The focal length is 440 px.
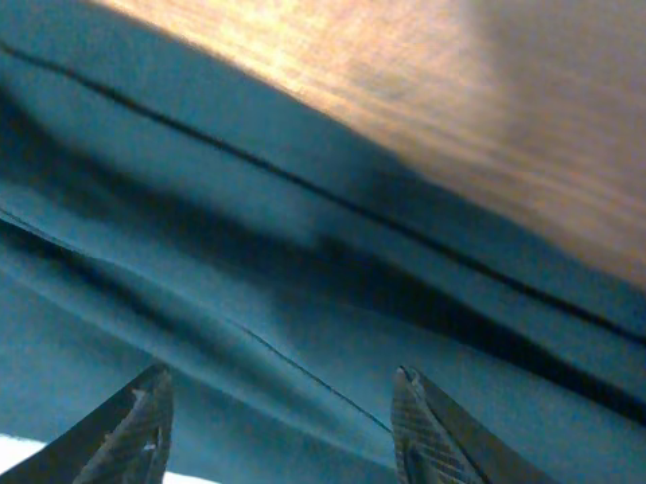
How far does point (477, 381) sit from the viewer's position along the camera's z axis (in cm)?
18.1

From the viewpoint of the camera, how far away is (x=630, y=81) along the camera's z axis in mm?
185

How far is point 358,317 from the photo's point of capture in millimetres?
183

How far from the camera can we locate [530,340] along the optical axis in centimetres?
18.6

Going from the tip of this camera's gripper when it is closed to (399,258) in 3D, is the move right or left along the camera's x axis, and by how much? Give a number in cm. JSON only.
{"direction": "right", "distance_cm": 4.1}

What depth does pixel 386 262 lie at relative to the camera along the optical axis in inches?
7.42

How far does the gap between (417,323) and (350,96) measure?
9.9cm

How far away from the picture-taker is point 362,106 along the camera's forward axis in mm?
183

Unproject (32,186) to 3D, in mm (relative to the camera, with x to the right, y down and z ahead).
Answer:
(-127, -25, 180)

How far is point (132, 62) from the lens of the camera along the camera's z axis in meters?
0.183

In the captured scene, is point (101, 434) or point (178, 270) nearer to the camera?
point (101, 434)

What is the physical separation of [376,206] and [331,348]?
6.2 centimetres

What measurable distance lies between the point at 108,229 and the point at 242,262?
60mm

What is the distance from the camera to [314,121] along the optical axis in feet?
0.602

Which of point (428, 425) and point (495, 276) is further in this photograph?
point (495, 276)

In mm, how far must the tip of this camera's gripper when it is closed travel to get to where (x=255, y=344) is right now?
90

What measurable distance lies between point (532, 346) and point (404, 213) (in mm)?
75

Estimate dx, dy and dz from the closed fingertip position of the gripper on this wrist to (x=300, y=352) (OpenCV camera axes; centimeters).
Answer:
(0.0, 1.1, 8.3)

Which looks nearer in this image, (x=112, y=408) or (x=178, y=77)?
(x=112, y=408)

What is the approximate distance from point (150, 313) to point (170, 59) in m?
0.111

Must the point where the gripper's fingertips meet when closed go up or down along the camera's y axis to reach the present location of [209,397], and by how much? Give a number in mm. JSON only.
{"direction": "down", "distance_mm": 33}

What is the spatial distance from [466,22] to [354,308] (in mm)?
127

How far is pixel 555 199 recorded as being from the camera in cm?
18.4

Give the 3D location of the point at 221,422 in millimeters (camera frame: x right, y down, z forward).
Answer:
(-44, 77, 183)

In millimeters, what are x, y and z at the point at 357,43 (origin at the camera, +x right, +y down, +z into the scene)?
(14, -83, 183)
